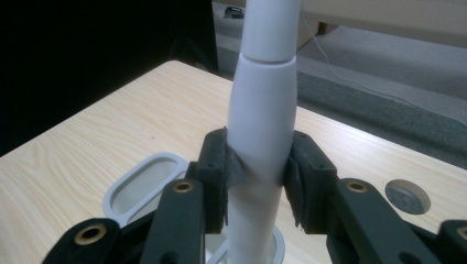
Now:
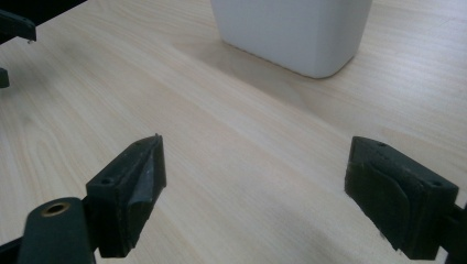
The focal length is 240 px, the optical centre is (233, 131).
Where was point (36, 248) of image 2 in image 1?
on the gripper
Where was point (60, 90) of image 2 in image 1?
out of view
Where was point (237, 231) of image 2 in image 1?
out of view
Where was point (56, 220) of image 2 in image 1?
on the gripper
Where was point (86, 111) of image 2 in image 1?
out of view
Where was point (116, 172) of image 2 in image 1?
on the gripper
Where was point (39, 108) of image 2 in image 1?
out of view
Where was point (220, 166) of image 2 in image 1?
out of view
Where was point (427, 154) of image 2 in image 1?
out of view
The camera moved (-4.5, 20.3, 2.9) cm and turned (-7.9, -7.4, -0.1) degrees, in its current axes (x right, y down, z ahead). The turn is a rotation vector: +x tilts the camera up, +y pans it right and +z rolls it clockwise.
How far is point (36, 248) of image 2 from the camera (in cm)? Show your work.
Same point in image 1: it moves with the camera, so can't triangulate
Estimated depth ≈ 4.9 cm
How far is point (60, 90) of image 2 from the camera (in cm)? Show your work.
Same point in image 1: out of view, so can't triangulate
Estimated depth ≈ 28.0 cm
